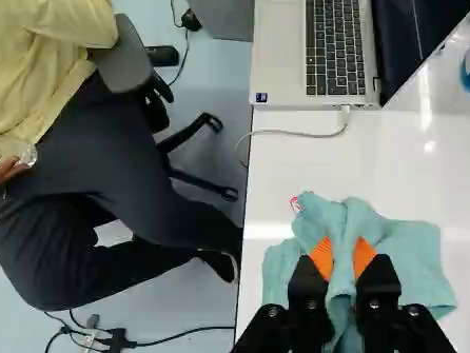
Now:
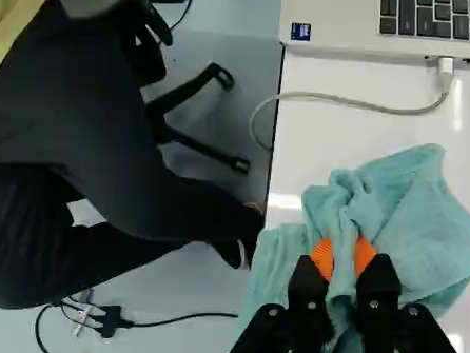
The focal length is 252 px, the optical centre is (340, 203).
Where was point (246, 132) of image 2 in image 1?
[233, 165]
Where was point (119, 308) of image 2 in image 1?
[124, 330]
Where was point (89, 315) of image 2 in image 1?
[95, 339]
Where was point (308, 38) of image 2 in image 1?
[266, 101]
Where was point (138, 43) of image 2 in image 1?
[148, 102]
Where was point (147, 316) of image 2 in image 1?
[149, 335]
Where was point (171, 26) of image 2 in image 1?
[169, 84]
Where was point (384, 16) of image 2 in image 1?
[308, 85]
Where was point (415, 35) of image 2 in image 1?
[327, 94]
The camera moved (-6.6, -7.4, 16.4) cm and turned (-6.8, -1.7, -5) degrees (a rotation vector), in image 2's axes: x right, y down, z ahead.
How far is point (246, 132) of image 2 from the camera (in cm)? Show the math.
Same point in image 1: (233, 165)
Lens distortion: small
With the camera's turn undone = (233, 165) rotated by (6.8, 1.7, 5) degrees = (244, 125)
Parallax in y = 125 - 132 = -7 px, too small to triangulate
Depth by eye ≈ 103.7 cm
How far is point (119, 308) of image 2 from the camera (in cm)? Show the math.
Same point in image 1: (124, 330)
Lens distortion: small
With the camera's turn undone = (124, 330) rotated by (6.8, 1.7, 5) degrees = (138, 275)
Parallax in y = 275 - 308 = -33 px
Pixels from centre = 275 - 203 = 72 px
Depth = (focal length * move down - pixels from centre * move ahead) / parallax = (252 * (-7.4) - 72 * 16.4) / (-33) = (-1864.8 - 1180.8) / (-33) = -3045.6 / (-33) = 92.3 cm
